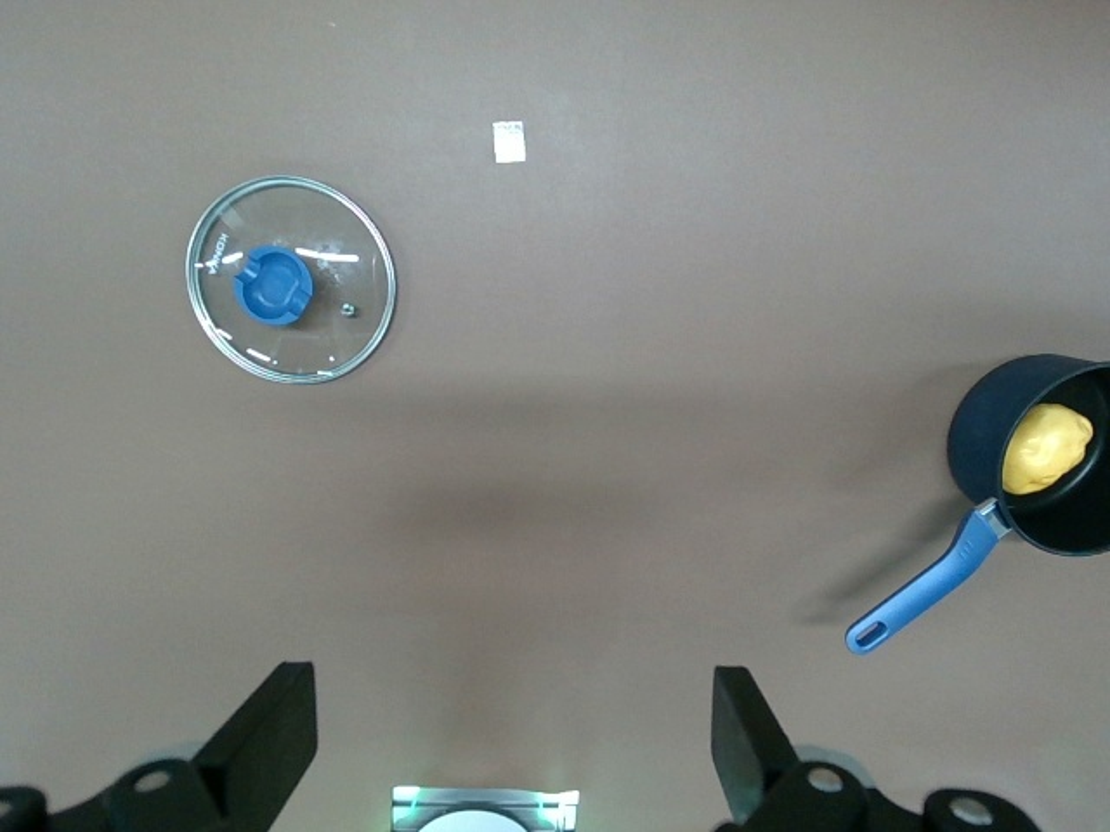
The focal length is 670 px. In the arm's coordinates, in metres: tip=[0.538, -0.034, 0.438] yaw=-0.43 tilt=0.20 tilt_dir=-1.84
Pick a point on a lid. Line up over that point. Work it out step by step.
Lid: at (290, 278)
Going straight down, the gripper lands at: (530, 353)
Gap right in the image ≈ -0.184 m
Gap up in the image ≈ 0.073 m
Image right, in the arm's axes = (cos(yaw), sin(yaw)) = (cos(-0.43), sin(-0.43)) = (0.909, -0.417)
Image up, in the arm's axes = (-sin(yaw), cos(yaw)) = (0.417, 0.909)
Move = gap right × image right + gap up × image up = -0.184 × (0.909, -0.417) + 0.073 × (0.417, 0.909) = (-0.137, 0.143) m
New position = tip + move = (0.538, -0.034) + (-0.137, 0.143) = (0.401, 0.109) m
Distance to move = √((-0.137)² + 0.143²) = 0.198 m
Lined up to begin with (within 0.02 m)? 0.198 ≥ 0.02, so no
